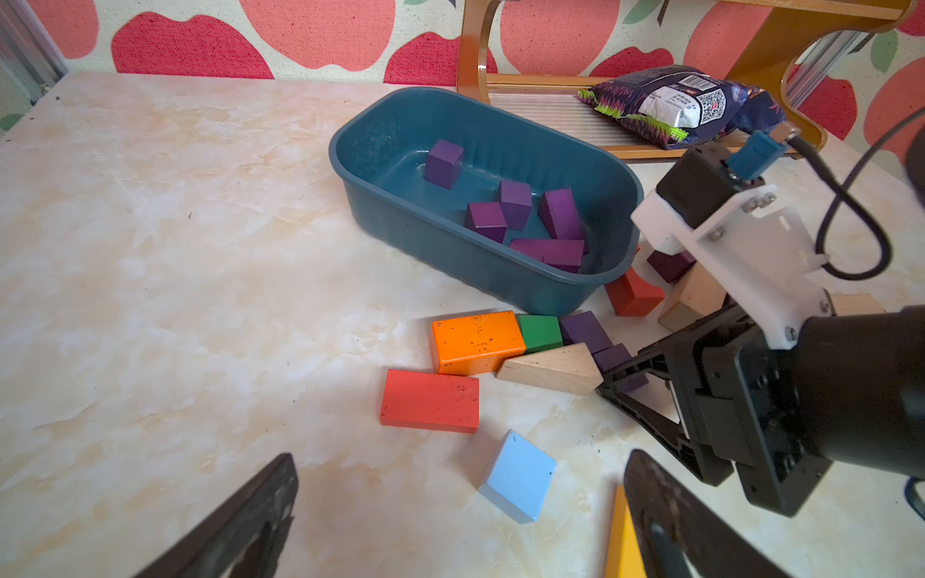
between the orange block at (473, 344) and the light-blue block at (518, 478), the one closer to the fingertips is the light-blue block.
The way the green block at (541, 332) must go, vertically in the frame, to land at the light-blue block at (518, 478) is down.
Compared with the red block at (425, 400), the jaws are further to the right in the image.
